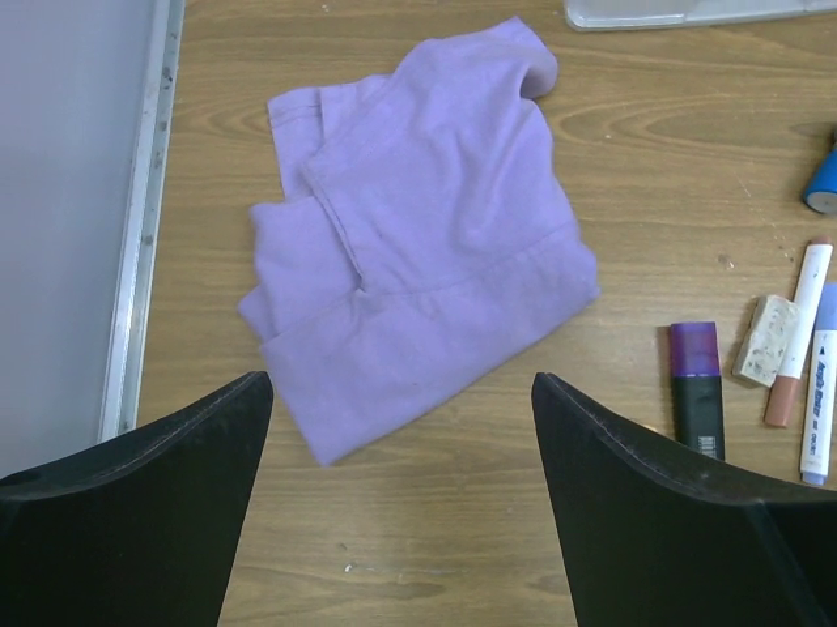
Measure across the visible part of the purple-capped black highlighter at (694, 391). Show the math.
True size ≈ 2.7 cm
Opposite edges: (671, 393), (720, 390)
Size in the image = sqrt((720 - 671)^2 + (393 - 390)^2) = 49 px
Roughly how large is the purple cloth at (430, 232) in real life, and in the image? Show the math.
True size ≈ 19.8 cm
Opposite edges: (241, 303), (558, 185)
Size in the image = sqrt((558 - 241)^2 + (303 - 185)^2) = 338 px
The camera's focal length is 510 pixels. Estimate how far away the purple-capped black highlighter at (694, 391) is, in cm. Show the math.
Depth = focal length * true size / size in the image = 510 * 2.7 / 49 = 28.1 cm
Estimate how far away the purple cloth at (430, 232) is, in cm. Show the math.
Depth = focal length * true size / size in the image = 510 * 19.8 / 338 = 29.9 cm
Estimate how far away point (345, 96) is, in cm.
32.5
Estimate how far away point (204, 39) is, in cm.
34.3
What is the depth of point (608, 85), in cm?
33.9
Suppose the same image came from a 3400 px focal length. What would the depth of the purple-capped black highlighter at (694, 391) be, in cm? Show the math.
Depth = focal length * true size / size in the image = 3400 * 2.7 / 49 = 187.3 cm
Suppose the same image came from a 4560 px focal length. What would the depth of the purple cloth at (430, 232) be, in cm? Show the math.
Depth = focal length * true size / size in the image = 4560 * 19.8 / 338 = 267.1 cm
